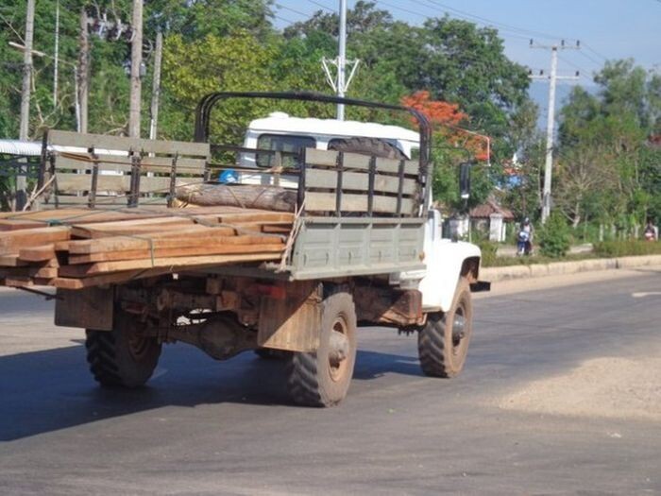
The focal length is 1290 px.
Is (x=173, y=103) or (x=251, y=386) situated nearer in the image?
(x=251, y=386)

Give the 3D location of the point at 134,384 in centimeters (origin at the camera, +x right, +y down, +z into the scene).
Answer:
(-171, 119, 1126)

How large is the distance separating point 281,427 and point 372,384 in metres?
2.97

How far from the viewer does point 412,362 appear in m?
14.6

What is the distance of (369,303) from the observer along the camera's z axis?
38.5 ft

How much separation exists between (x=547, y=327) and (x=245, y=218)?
37.7 ft

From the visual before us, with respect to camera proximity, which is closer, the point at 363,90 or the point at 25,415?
the point at 25,415

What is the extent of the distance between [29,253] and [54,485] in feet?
4.29

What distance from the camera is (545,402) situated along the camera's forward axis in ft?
37.8

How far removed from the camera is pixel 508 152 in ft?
164

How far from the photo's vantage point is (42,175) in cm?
1000

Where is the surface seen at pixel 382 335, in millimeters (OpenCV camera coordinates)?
(710, 1190, 17516)

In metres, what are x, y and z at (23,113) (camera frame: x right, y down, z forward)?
(-7.55, -3.29, 31.75)

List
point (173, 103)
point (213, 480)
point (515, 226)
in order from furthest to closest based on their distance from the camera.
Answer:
point (515, 226)
point (173, 103)
point (213, 480)

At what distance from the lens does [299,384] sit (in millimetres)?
10398

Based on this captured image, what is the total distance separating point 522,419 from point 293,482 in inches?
138

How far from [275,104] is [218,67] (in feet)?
8.30

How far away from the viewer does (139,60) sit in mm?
25484

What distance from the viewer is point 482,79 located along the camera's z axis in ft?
227

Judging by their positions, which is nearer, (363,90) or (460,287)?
(460,287)

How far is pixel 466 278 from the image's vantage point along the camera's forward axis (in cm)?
1333

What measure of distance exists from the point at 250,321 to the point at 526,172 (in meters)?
40.9

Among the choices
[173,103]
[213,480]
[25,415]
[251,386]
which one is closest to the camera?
[213,480]
